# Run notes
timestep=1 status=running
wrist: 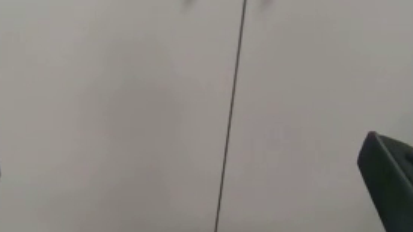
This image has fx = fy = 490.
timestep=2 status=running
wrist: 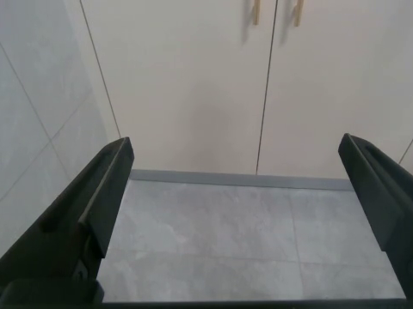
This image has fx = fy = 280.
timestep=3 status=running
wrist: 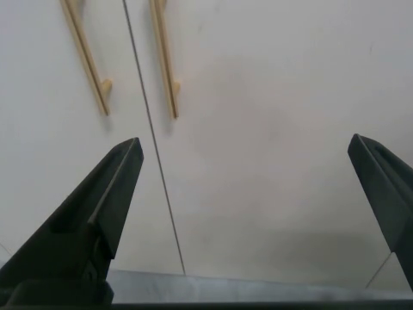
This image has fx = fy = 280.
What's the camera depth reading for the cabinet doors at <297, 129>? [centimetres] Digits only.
33.7

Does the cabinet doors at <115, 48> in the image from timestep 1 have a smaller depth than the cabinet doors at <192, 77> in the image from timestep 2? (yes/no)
Yes

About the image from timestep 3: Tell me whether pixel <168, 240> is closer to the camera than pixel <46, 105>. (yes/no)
No

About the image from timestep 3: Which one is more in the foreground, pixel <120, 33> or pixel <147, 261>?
pixel <120, 33>

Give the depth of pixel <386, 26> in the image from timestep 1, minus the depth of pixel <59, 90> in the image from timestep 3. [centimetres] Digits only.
26.3

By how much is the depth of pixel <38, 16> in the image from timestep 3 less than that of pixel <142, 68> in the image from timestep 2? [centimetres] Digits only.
41.1

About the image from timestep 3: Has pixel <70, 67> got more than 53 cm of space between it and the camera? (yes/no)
No

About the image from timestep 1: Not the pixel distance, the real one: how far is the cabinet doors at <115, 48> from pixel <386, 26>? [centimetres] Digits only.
31.4

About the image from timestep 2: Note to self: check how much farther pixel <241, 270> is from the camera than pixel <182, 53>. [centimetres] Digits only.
15.1

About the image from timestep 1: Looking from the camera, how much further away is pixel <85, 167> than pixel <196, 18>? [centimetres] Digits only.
12.9

